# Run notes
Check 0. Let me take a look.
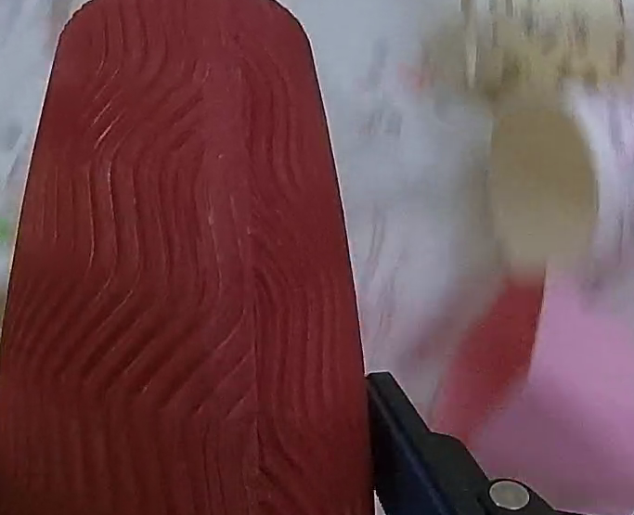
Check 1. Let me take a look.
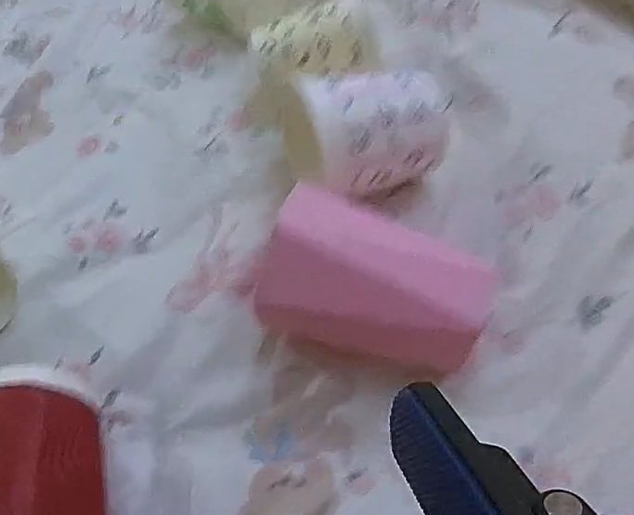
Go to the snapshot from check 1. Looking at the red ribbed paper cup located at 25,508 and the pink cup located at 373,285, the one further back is the pink cup.
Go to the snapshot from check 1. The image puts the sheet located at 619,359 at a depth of 0.242 metres.
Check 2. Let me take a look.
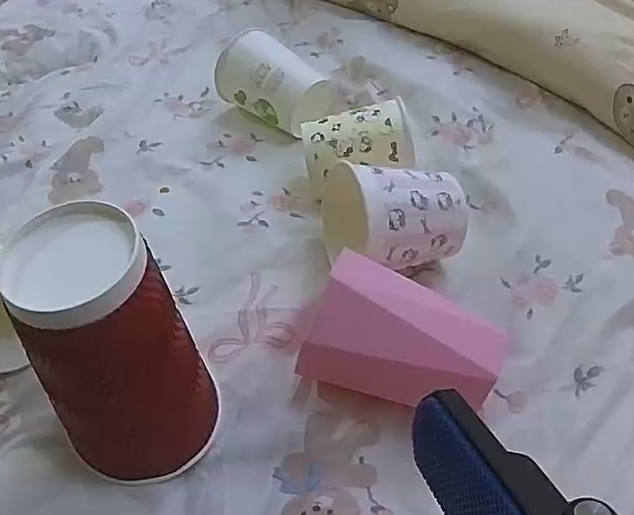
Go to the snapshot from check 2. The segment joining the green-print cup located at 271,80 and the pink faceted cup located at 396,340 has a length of 0.243 metres.
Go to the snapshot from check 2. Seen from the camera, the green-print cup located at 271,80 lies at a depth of 0.421 metres.
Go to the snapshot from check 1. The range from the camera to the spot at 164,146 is 0.340 metres.
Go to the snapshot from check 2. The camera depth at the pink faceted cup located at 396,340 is 0.263 metres.
